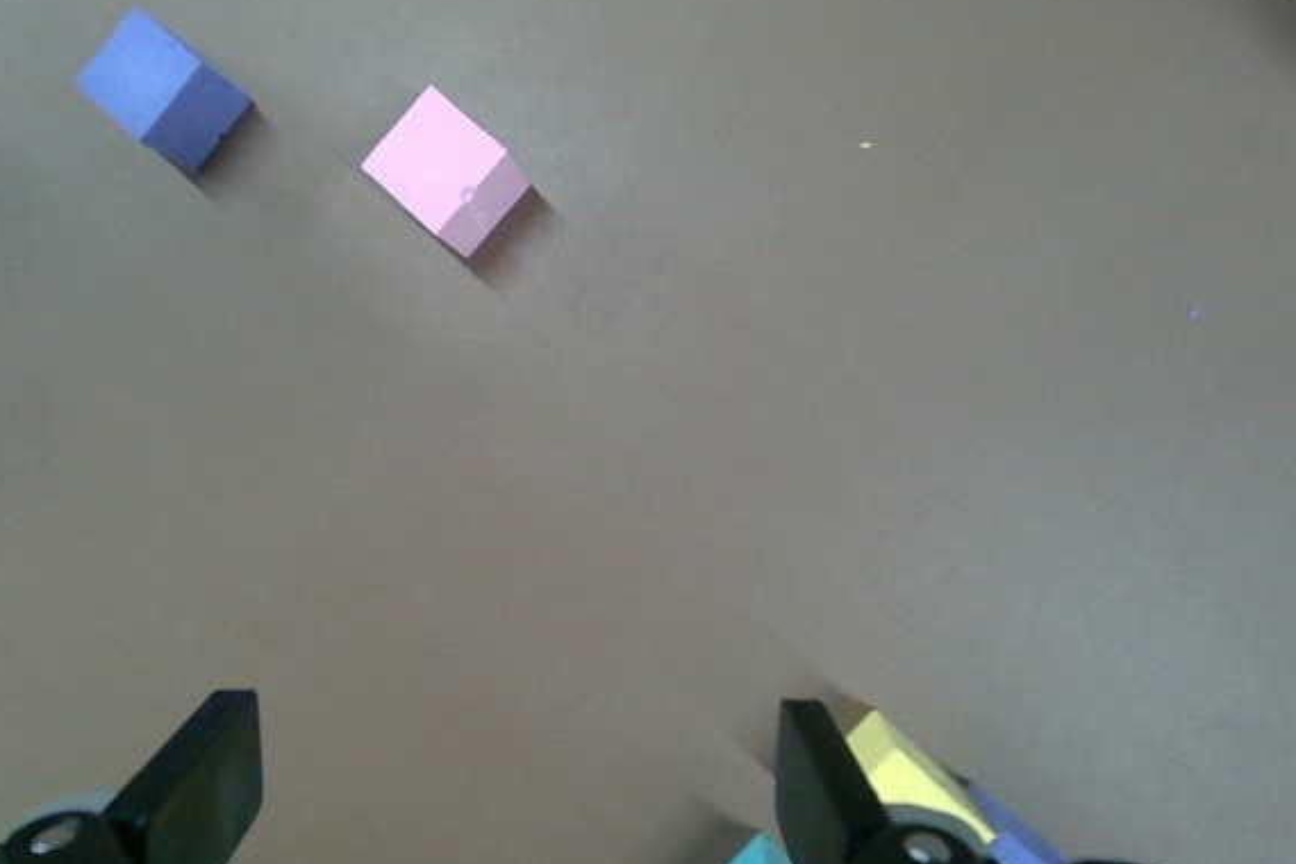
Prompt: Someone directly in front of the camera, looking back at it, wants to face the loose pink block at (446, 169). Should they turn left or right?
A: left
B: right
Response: B

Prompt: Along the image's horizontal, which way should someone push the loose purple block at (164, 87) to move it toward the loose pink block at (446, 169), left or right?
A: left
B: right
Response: B

